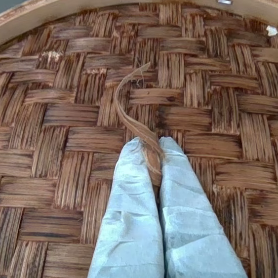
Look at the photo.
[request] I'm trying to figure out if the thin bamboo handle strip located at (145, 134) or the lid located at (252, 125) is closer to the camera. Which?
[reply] The thin bamboo handle strip
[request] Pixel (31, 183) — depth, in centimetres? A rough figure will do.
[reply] About 14 cm
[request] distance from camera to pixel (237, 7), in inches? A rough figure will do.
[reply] About 8 in
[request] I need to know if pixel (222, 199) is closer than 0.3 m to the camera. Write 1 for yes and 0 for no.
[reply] 1
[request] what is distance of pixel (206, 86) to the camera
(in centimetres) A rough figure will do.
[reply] About 17 cm
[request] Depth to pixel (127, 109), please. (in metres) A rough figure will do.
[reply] About 0.16 m
